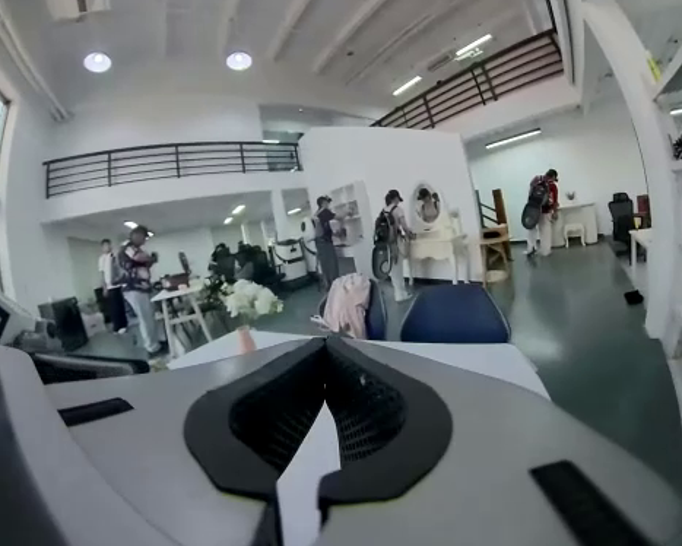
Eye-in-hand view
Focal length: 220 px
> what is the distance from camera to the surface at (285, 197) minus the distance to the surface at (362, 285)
4.00 m
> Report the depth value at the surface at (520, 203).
3.71 m
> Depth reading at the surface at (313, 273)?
4.63 m
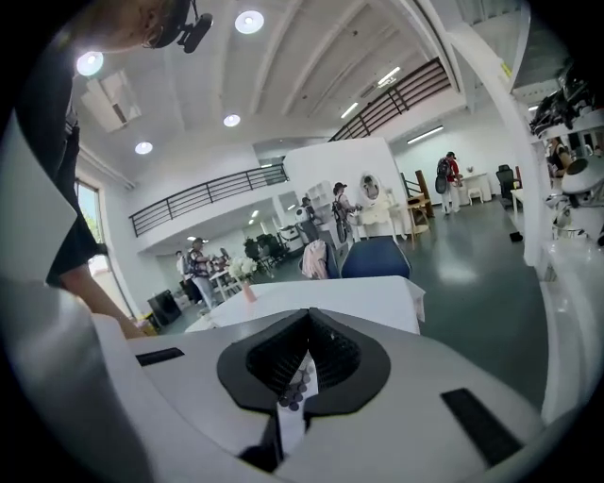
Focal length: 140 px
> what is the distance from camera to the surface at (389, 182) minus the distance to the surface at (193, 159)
-1.56 m
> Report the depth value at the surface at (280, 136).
5.30 m
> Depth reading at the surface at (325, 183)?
3.66 m
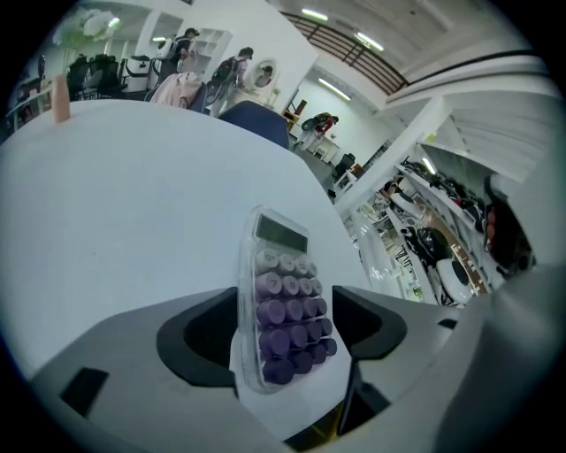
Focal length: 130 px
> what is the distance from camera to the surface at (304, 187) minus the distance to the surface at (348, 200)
-1.53 m
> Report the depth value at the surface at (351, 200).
1.81 m
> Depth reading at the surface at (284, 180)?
0.31 m
